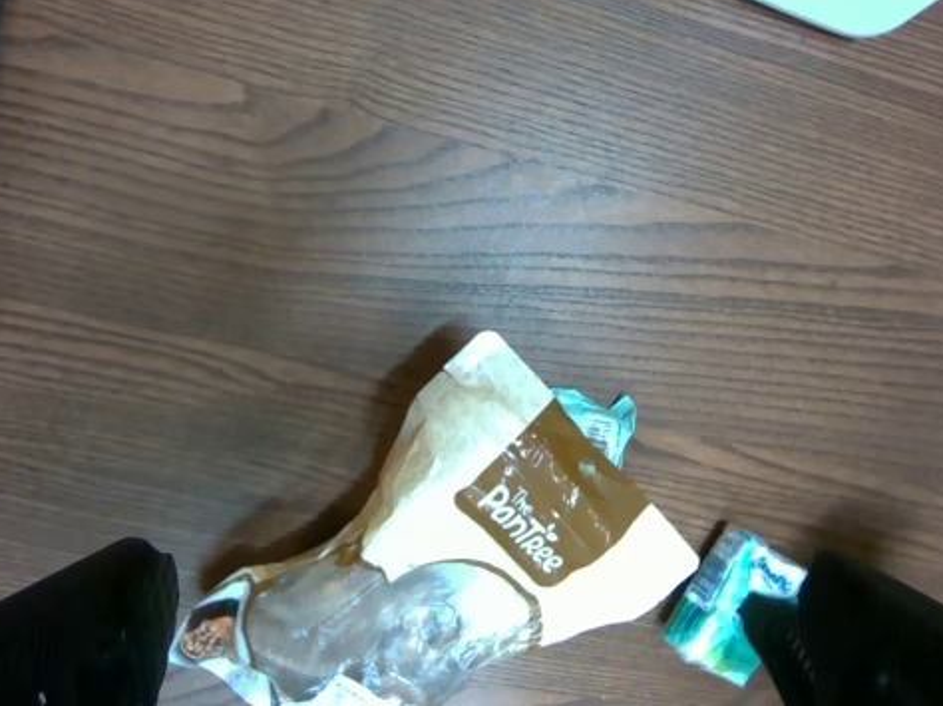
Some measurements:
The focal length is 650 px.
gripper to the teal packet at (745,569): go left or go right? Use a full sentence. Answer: To bring the tool in line with the teal packet at (745,569), nudge it right.
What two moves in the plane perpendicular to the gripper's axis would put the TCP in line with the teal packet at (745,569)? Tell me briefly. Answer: You'd move 15 cm right and 19 cm down.
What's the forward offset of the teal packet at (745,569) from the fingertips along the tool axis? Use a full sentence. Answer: For the fingertips to be even with the teal packet at (745,569), the arm must advance 19 cm.
